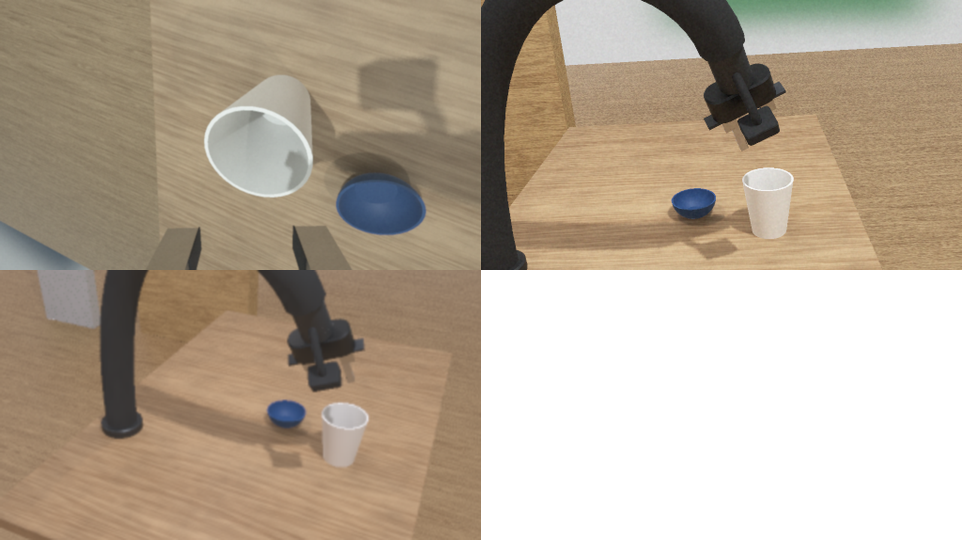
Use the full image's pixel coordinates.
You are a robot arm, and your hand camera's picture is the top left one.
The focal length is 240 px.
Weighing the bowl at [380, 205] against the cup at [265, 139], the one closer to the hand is the cup.
